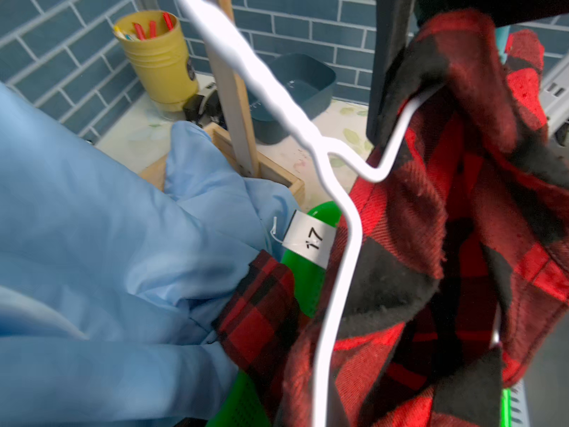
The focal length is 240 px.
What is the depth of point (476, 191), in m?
0.101
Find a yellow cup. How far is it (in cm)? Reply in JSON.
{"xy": [159, 55], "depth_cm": 44.5}
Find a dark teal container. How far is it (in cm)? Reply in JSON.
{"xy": [307, 77], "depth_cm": 64.0}
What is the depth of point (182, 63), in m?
0.484
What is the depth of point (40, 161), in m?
0.167
